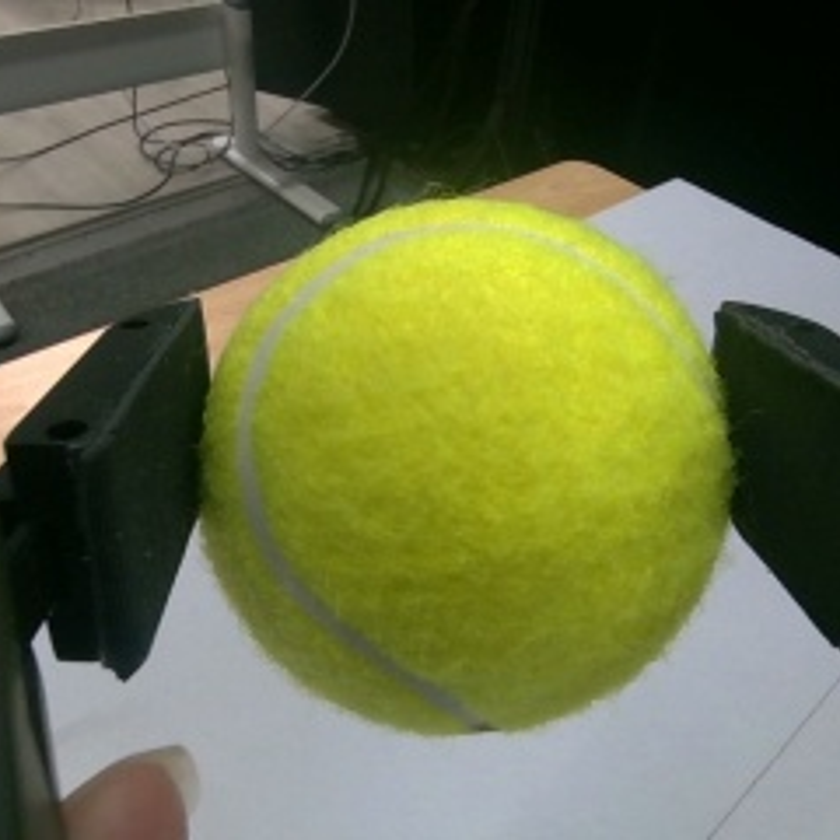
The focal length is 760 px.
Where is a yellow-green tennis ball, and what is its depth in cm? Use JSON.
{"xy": [467, 463], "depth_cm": 8.4}
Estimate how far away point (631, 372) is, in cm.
9.0
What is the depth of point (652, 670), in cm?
29.4
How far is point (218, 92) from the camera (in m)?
2.406
